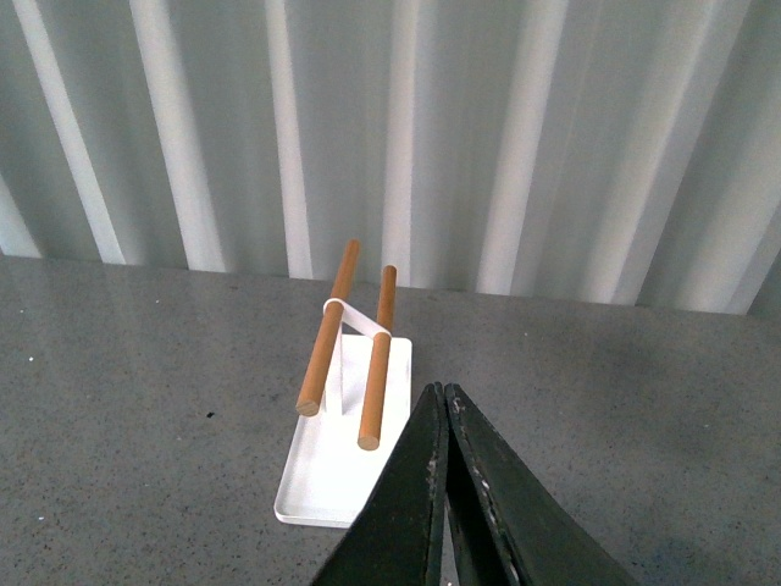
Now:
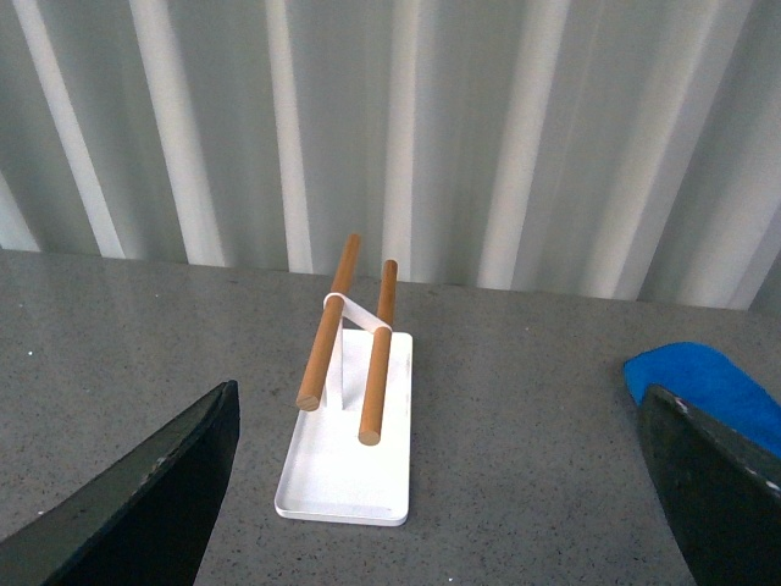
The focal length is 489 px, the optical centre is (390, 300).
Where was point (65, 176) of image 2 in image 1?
[66, 182]
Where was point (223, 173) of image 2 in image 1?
[224, 179]
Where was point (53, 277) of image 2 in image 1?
[53, 283]
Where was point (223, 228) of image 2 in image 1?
[224, 234]
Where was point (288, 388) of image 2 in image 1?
[288, 394]
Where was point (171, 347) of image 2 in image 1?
[171, 352]
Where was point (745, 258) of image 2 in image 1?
[742, 263]
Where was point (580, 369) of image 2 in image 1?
[578, 374]
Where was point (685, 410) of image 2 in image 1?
on the gripper
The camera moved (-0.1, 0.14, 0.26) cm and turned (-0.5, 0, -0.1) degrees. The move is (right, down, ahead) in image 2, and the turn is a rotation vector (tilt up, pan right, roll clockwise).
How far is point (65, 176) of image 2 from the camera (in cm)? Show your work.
Same point in image 1: (66, 182)
Lens distortion: small
Corrected for the turn = (66, 182) rotated by (0.5, 0, 0.1) degrees = (66, 177)
Shift in x = 66 - 65 = 1 px, too small to triangulate
Depth ~ 69.4 cm
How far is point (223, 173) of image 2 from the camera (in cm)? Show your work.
Same point in image 1: (224, 179)
Lens distortion: small
Corrected for the turn = (224, 179) rotated by (0.5, 0, 0.1) degrees = (224, 174)
Shift in x = 224 - 223 = 1 px, too small to triangulate
Depth ~ 66.6 cm
